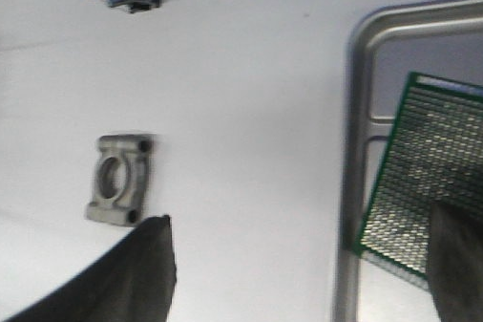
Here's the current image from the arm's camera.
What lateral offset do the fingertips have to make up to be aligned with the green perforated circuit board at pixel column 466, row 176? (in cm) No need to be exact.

Looks like 6 centimetres right.

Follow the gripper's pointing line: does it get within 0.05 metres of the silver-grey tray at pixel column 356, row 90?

Yes.

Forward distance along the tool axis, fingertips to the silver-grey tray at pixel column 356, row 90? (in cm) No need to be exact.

About 10 centimetres along the axis.

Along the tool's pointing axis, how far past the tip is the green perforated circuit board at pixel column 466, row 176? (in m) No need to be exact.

About 0.06 metres, forward only.

